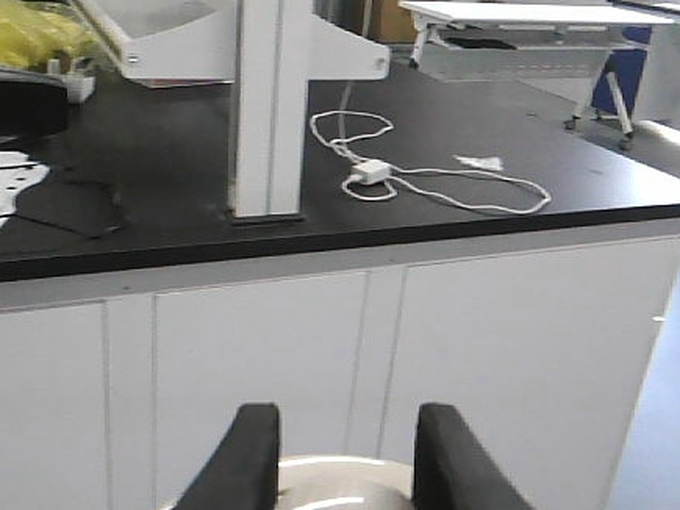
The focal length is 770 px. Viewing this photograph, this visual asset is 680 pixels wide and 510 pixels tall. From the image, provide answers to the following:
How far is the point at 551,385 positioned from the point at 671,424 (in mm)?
937

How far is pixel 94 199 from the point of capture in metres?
0.986

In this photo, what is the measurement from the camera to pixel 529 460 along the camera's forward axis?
133.5 centimetres

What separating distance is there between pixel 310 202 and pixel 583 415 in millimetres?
652

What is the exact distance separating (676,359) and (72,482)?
6.361 ft

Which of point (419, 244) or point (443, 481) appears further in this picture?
point (419, 244)

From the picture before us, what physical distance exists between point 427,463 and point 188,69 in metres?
0.851

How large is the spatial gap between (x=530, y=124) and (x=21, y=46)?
998mm

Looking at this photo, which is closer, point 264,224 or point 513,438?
point 264,224

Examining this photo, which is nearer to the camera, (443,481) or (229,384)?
(443,481)

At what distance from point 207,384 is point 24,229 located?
29.4cm

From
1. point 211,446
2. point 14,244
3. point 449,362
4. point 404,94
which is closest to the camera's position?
point 14,244

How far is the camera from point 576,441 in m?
1.365

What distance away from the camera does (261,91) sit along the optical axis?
904mm

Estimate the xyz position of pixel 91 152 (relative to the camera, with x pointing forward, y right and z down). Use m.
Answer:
(1.159, -0.371, -0.152)

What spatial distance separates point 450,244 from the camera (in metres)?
1.058

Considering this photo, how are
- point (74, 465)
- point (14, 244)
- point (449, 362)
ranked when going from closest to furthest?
point (14, 244), point (74, 465), point (449, 362)

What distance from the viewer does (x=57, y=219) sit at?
0.917 meters

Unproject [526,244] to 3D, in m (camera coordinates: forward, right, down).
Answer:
(1.111, 0.269, -0.014)

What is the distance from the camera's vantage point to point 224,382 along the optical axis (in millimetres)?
1007

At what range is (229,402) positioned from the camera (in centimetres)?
102.6

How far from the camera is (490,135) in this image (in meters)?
1.467

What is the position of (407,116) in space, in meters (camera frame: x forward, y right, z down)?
(1.549, 0.135, -0.277)
